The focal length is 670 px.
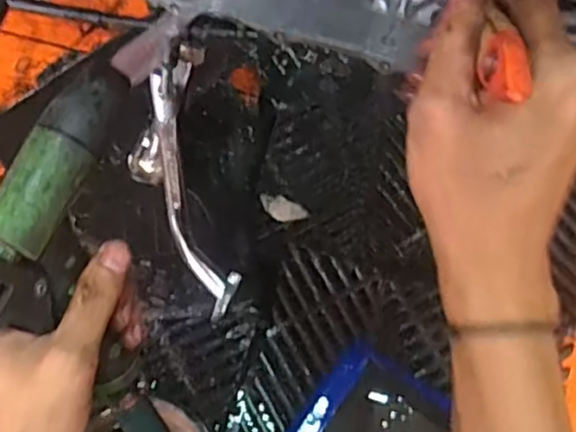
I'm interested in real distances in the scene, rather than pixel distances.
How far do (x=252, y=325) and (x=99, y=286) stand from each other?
27.0 cm

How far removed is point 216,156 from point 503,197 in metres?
0.388

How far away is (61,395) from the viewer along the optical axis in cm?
28.0

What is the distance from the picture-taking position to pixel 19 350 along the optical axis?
286mm

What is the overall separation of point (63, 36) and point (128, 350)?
1.435 ft

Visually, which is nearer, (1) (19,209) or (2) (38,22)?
(1) (19,209)

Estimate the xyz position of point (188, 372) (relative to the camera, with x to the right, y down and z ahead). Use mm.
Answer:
(-82, 129, 547)

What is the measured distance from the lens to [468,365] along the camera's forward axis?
28.0 cm

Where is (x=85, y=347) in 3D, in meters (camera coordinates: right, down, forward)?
(-0.089, 0.058, 0.289)

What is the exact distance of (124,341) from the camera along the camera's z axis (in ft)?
1.100

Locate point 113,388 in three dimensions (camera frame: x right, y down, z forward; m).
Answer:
(-0.093, 0.091, 0.349)

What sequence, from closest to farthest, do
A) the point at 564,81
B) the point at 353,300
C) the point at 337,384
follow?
1. the point at 564,81
2. the point at 337,384
3. the point at 353,300

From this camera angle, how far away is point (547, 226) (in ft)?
0.953

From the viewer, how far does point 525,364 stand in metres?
0.269

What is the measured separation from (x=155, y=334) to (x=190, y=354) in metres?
0.035

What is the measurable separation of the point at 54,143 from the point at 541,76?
201 millimetres

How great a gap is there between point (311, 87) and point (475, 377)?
1.436 feet

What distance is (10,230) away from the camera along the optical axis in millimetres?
274

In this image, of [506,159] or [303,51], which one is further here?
[303,51]

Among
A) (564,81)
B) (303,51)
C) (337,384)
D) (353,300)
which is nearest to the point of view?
(564,81)

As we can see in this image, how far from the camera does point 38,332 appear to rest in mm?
296

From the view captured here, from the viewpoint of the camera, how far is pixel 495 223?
27.4cm

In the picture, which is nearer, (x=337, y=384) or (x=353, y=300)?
(x=337, y=384)
